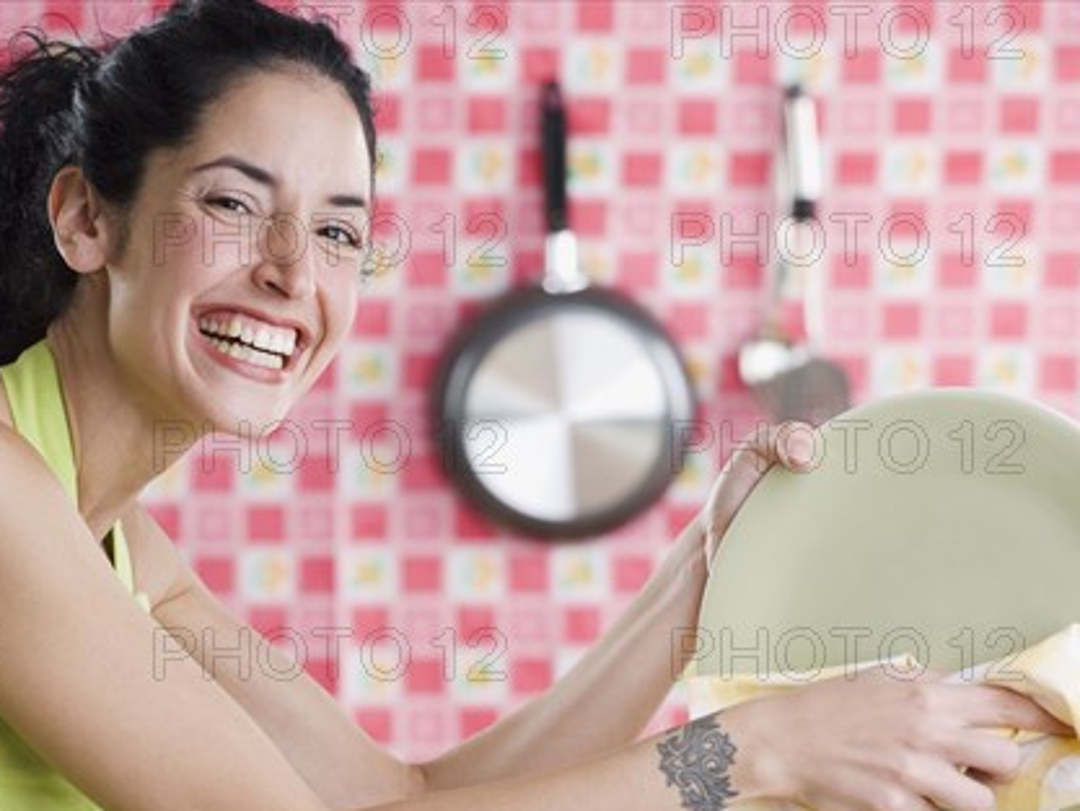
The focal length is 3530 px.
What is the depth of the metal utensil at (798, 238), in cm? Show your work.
Opposite edges: (785, 84), (828, 420)
Actual span ≈ 38.8 cm
Span in the image = √((828 − 785)² + (420 − 84)²) = 339 px
Distance = focal length × actual span / span in the image = 3530 × 38.8 / 339 = 404.0 cm
